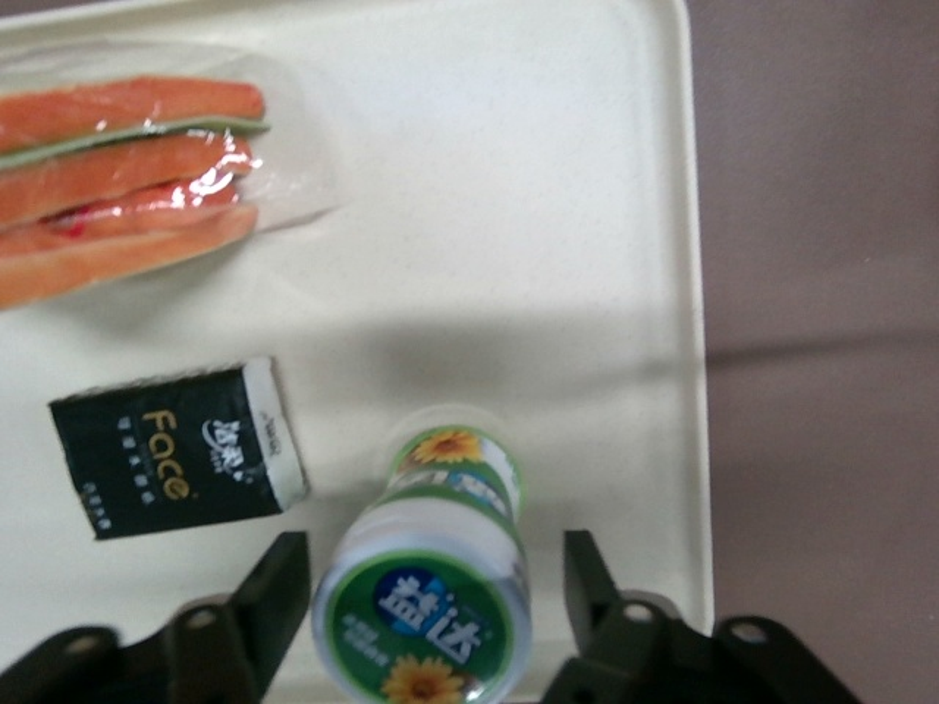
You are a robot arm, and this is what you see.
**Question:** Does the black packet measure less than 3.2 cm in width? Reply YES or NO.
**Answer:** NO.

**Question:** Toward the green gum in the image: is the black packet moved up or down?
**Answer:** Down.

**Question:** Measured from the wrapped sandwich, is the black packet up or down in the camera frame?
**Answer:** Down.

**Question:** Which way in the image, up or down, should the robot move the black packet to put it at the cream tray at (x=514, y=220)?
**Answer:** Up.

**Question:** Given that the black packet won't move, must the cream tray at (x=514, y=220) go left or right to reach it?
**Answer:** Left.

